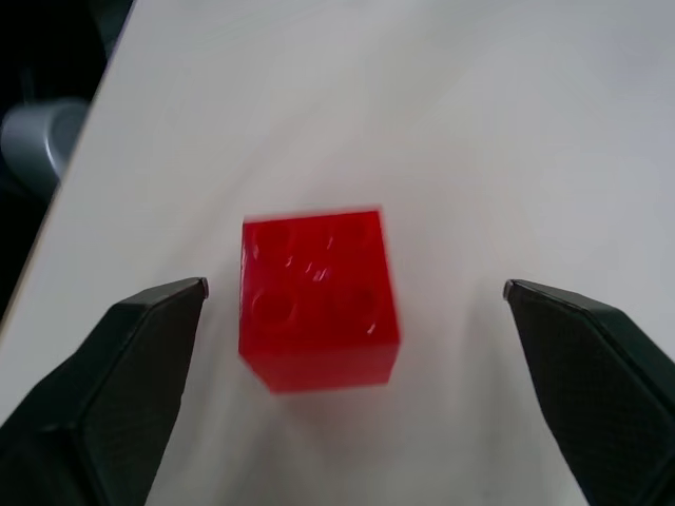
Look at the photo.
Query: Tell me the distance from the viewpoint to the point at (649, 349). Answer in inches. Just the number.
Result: 2.5
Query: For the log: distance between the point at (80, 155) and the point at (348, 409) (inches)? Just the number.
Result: 5.5
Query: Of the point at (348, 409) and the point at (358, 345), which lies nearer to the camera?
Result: point at (358, 345)
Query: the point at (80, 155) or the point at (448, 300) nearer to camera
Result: point at (448, 300)
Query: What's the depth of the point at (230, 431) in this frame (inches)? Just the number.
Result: 4.1
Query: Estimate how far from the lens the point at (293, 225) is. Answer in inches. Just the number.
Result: 3.8
